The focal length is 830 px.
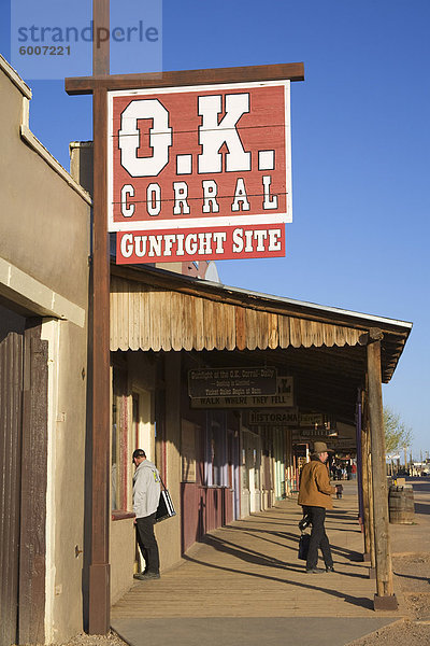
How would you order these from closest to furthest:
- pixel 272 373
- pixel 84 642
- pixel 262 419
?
pixel 84 642
pixel 272 373
pixel 262 419

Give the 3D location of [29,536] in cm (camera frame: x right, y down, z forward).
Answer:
(-157, 180, 702)

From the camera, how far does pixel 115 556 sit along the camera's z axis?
9289 mm

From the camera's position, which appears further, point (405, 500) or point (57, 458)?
point (405, 500)

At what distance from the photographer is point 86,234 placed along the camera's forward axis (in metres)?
8.58

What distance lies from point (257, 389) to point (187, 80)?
13.6 feet

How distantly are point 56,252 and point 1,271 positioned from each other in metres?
1.36

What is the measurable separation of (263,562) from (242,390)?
3.30 m

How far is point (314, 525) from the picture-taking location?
36.0 ft

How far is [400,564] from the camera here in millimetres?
13062

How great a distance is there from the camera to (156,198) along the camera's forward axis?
8383 millimetres

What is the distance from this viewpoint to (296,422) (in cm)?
1681

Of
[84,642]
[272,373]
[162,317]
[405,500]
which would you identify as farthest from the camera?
[405,500]

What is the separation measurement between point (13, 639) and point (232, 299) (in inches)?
154

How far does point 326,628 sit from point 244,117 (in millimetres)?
4947

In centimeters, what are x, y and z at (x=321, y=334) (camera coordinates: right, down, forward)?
(112, 12, 872)

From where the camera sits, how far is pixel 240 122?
329 inches

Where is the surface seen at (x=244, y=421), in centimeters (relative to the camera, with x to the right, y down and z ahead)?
(71, 237, 2002)

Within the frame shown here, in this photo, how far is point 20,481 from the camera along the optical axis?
23.4ft

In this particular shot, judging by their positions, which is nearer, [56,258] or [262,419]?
[56,258]

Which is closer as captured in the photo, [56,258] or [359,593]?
[56,258]

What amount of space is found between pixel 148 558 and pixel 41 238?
4883 millimetres

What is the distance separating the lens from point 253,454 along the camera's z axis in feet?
84.3
